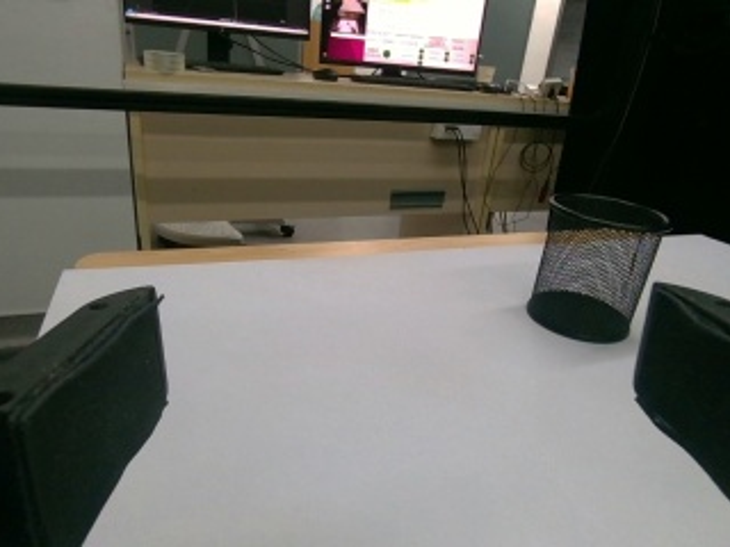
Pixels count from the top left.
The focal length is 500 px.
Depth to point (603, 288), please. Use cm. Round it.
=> Estimated at 38 cm.
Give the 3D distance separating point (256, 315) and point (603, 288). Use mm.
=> About 264 mm, straight-line.
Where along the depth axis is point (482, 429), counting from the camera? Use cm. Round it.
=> It's roughly 28 cm from the lens.
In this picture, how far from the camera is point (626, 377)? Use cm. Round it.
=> Point (626, 377) sits about 35 cm away.
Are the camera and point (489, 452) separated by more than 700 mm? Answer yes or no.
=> no
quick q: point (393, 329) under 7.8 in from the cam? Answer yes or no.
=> no
